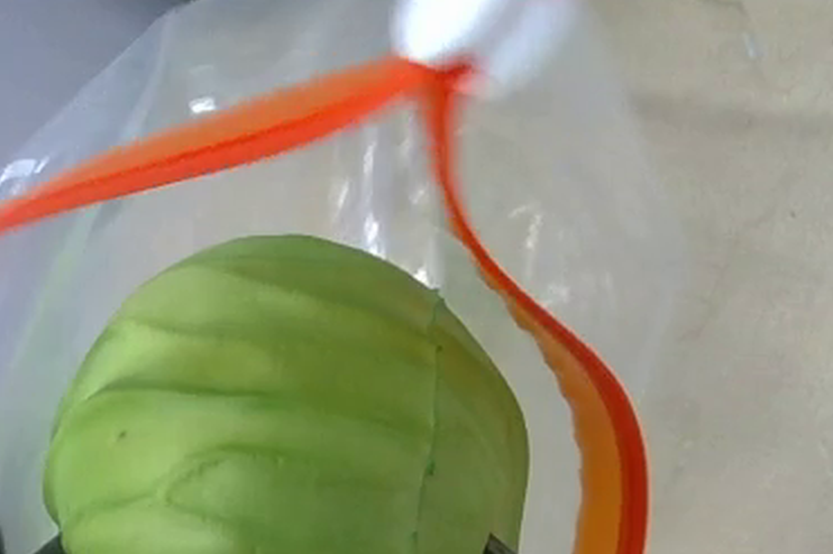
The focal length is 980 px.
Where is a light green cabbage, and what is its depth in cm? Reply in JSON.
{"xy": [286, 463], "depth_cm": 10.7}
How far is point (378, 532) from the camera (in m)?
0.106
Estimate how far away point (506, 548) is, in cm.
12.0
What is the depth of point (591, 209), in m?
0.321
